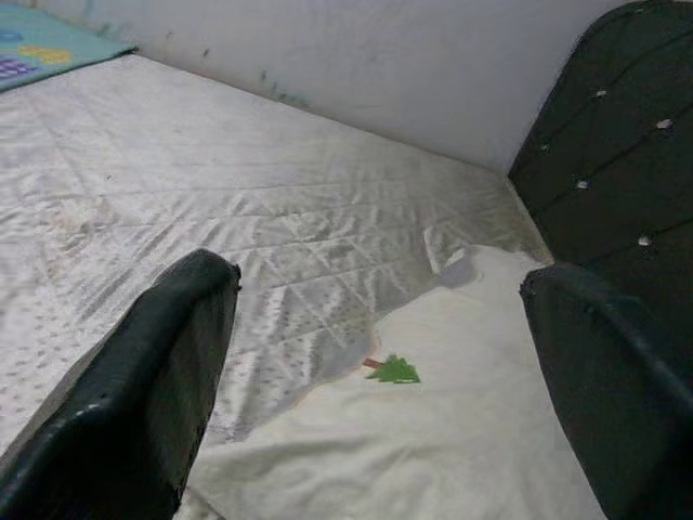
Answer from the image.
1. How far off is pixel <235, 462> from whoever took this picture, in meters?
Approx. 0.364 meters.
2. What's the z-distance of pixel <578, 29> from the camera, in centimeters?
Approx. 115.0 centimeters.
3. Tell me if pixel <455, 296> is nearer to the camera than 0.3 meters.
No.
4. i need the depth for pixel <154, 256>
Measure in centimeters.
Approx. 62.6 centimeters.
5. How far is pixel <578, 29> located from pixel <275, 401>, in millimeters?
Approx. 1212 millimeters.
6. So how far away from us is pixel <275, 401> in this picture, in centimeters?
Approx. 49.7 centimeters.
